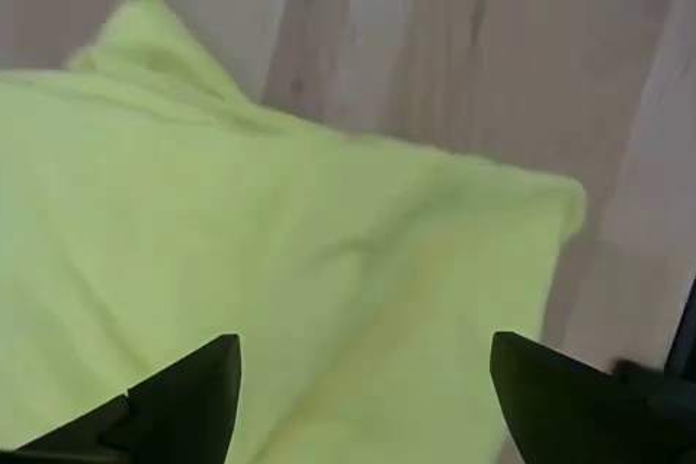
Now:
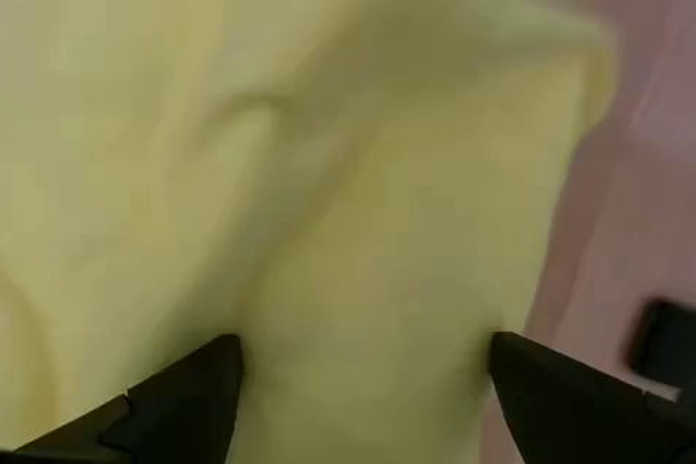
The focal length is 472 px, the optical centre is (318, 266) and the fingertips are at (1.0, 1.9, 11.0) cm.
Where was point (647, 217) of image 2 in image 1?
[612, 300]
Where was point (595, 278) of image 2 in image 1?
[575, 346]
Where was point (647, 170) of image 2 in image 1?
[611, 264]
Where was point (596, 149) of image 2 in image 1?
[574, 248]
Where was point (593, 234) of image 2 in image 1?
[573, 313]
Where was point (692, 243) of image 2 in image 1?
[646, 319]
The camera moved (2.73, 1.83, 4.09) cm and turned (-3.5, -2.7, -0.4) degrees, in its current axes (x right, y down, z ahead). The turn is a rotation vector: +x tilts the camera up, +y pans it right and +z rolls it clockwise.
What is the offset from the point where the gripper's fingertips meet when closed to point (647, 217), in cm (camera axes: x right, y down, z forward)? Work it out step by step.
Match in image 1: (612, 300)
Lens distortion: small
Corrected for the turn = (612, 300) rotated by (3.5, 2.7, 0.4) degrees = (643, 274)
Shift in y = 274 - 217 = 57 px
Pixels from centre = 274 - 266 = 8 px
Depth = (focal length * move down - pixels from centre * move ahead) / shift = (472 * 1.83 - 8 * 4.09) / 57 = (863.76 - 32.72) / 57 = 831.04 / 57 = 14.6 cm
Right of the camera = (x - centre x) * depth / focal length = (647 - 318) * 14.6 / 472 = 10.2 cm
Down from the camera = (y - centre y) * depth / focal length = (217 - 266) * 14.6 / 472 = -1.5 cm
Offset = (right, down, depth) - fingertips = (10.2, -1.5, 14.6) - (1.0, 1.9, 11.0) = (9.2, -3.4, 3.6) cm
Is that point where the fingertips would close? no
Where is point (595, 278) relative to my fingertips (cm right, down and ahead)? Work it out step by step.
Match in image 1: (575, 346)
Lens distortion: small
Corrected for the turn = (575, 346) rotated by (3.5, 2.7, 0.4) degrees = (602, 320)
Shift in y = 320 - 278 = 42 px
Pixels from centre = 320 - 266 = 54 px
Depth = (focal length * move down - pixels from centre * move ahead) / shift = (472 * 1.83 - 54 * 4.09) / 42 = (863.76 - 220.86) / 42 = 642.9 / 42 = 15.3 cm
Right of the camera = (x - centre x) * depth / focal length = (595 - 318) * 15.3 / 472 = 9.0 cm
Down from the camera = (y - centre y) * depth / focal length = (278 - 266) * 15.3 / 472 = 0.4 cm
Offset = (right, down, depth) - fingertips = (9.0, 0.4, 15.3) - (1.0, 1.9, 11.0) = (8.0, -1.5, 4.3) cm
Is that point where the fingertips would close? no
